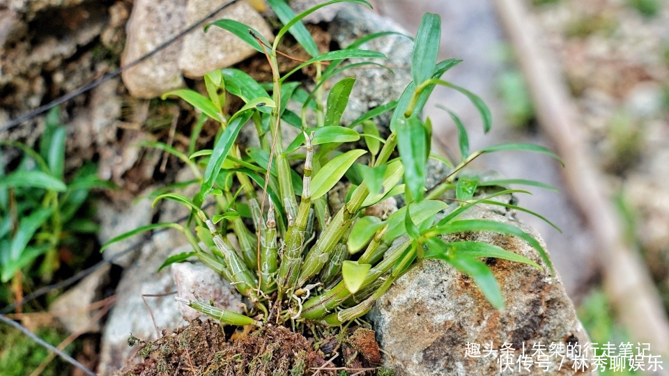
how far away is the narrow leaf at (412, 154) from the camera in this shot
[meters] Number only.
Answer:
0.267
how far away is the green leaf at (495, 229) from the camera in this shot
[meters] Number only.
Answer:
0.277
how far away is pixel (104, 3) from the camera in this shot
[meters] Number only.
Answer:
0.488
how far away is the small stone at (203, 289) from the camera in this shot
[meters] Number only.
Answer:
0.353
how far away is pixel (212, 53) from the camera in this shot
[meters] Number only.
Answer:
0.427
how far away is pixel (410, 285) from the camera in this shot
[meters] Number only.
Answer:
0.338
